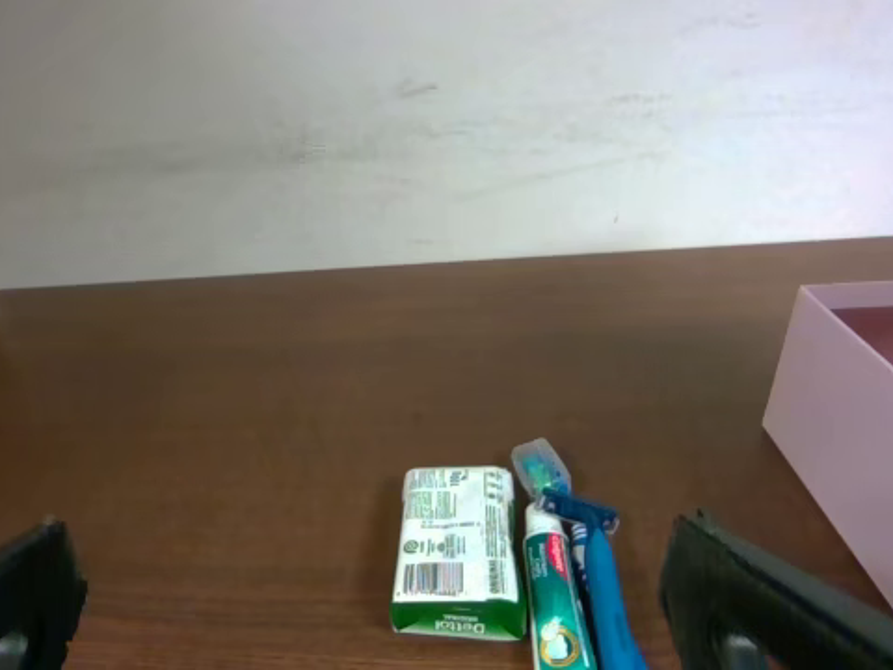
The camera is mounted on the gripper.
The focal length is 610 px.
**Question:** Along the hand's own axes, what displacement gets it to the toothpaste tube near (553, 641) (millimeters)? Format: JSON Positive means right and up and forward.
**Answer:** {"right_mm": 72, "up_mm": -144, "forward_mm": 92}

